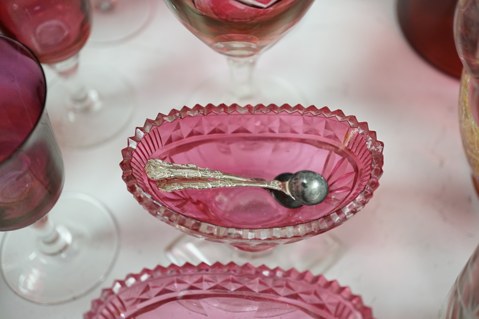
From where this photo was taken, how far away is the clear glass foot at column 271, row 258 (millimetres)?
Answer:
257 millimetres
